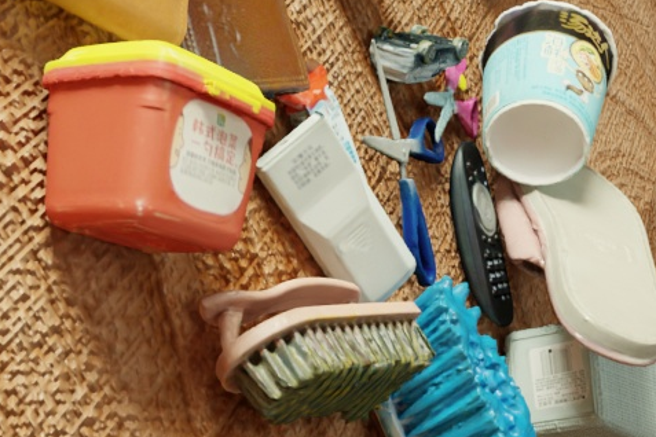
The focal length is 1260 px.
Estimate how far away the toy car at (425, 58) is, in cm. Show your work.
Edge pixels: (369, 52), (468, 47)
Real span across the view ~ 6.8 cm
Span in pixels = sqrt((468 - 369)**2 + (52 - 47)**2) = 99 px
Distance = focal length * real span / span in pixels = 1260 * 6.8 / 99 = 86.5 cm
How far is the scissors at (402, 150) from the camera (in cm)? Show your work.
Edge pixels: (376, 43), (425, 286)
Real span across the view ~ 16.2 cm
Span in pixels = sqrt((425 - 376)**2 + (286 - 43)**2) = 248 px
Distance = focal length * real span / span in pixels = 1260 * 16.2 / 248 = 82.3 cm
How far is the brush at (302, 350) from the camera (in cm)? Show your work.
Edge pixels: (218, 355), (434, 355)
Real span across the view ~ 11.2 cm
Span in pixels = 434 - 218 = 216 px
Distance = focal length * real span / span in pixels = 1260 * 11.2 / 216 = 65.3 cm
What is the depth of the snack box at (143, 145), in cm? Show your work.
Edge pixels: (48, 122), (274, 122)
Real span across the view ~ 10.0 cm
Span in pixels = 274 - 48 = 226 px
Distance = focal length * real span / span in pixels = 1260 * 10.0 / 226 = 55.8 cm
